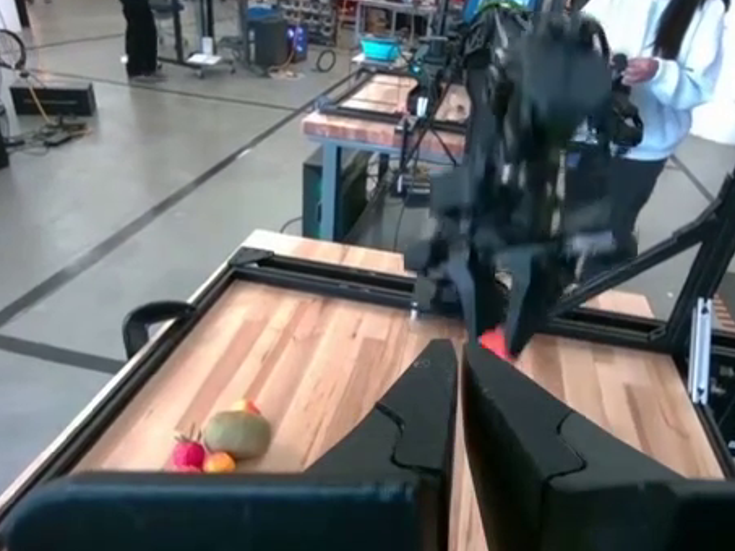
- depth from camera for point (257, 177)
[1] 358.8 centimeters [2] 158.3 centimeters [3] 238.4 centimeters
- 1
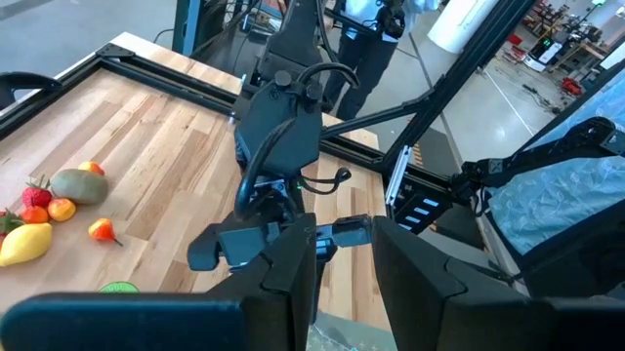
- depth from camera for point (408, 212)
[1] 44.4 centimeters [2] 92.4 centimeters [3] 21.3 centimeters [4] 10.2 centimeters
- 2
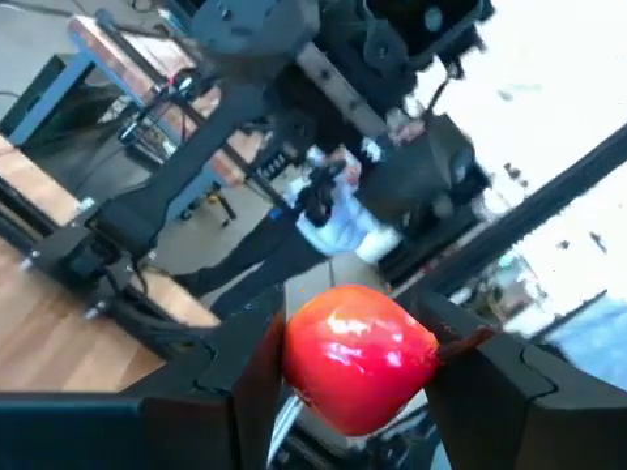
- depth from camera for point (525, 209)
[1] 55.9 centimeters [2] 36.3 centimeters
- 1
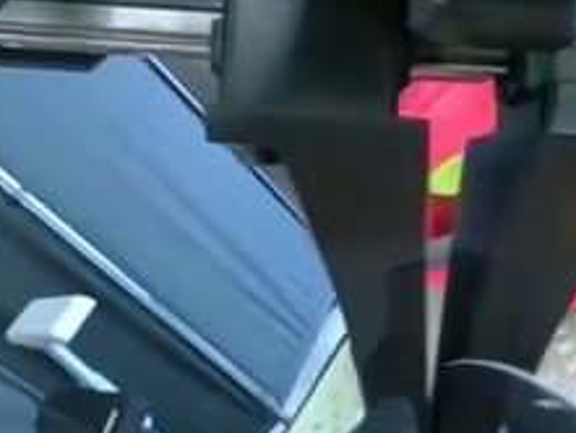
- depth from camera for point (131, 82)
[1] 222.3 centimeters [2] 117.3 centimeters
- 1
